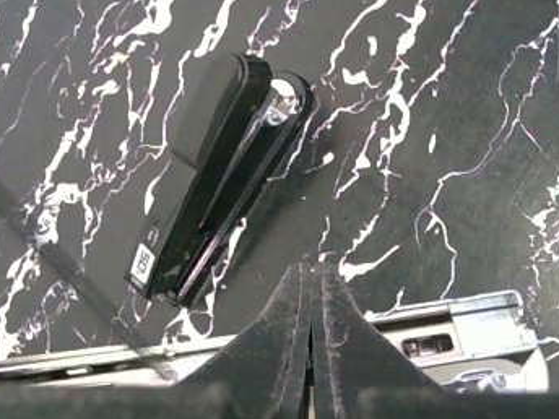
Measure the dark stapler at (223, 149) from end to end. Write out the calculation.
Physical size ~ 14.2 cm
Edge pixels: (142, 293), (270, 69)
Apparent size = sqrt((270 - 142)**2 + (293 - 69)**2) = 258 px
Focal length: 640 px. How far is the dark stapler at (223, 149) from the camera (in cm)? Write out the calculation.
Depth = focal length * physical size / apparent size = 640 * 14.2 / 258 = 35.2 cm
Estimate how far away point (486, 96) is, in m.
0.326
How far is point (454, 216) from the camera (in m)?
0.321
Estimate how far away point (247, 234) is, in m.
0.371
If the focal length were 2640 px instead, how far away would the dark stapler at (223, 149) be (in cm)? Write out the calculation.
Depth = focal length * physical size / apparent size = 2640 * 14.2 / 258 = 145.3 cm
